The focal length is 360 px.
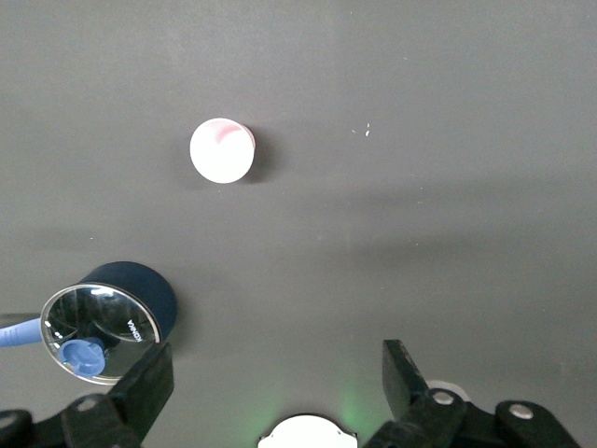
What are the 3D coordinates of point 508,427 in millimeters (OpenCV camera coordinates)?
(53, 51, 92)

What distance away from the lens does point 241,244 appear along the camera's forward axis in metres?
0.554

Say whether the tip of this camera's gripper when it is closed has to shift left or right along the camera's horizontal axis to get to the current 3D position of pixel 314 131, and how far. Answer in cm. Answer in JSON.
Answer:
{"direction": "right", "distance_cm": 2.9}

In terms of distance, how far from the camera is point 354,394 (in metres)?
0.643

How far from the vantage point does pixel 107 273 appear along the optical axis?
53.4 centimetres

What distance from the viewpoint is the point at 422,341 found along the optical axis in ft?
1.973

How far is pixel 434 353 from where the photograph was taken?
609 millimetres

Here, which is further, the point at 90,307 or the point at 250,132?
the point at 90,307

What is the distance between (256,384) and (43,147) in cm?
50.5

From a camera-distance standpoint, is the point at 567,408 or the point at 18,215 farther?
the point at 567,408

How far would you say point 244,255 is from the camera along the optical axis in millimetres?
560

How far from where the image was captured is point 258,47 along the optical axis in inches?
18.19

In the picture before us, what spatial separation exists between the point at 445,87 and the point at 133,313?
1.706ft

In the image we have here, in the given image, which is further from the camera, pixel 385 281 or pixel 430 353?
pixel 430 353

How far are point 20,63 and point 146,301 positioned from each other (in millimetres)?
358

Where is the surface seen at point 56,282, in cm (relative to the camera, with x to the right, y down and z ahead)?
(-40.0, 8.9, 58.5)

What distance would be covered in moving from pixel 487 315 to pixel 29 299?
2.476ft

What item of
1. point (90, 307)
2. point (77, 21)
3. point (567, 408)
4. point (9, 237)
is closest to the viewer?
point (77, 21)

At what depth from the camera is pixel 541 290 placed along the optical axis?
1.853ft

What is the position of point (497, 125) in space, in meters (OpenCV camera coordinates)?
(0.265, -0.138, 0.485)

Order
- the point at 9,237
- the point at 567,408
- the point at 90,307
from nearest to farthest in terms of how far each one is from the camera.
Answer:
the point at 90,307, the point at 9,237, the point at 567,408

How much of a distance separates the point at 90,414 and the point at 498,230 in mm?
560

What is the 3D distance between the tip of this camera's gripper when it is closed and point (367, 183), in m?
0.388

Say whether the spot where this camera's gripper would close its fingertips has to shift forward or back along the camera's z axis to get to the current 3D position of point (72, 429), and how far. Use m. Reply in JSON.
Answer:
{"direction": "back", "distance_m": 0.070}

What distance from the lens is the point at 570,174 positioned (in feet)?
1.651

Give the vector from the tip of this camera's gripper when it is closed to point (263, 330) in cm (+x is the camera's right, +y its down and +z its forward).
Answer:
(-5.3, 11.0, 44.0)

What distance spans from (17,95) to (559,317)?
873 millimetres
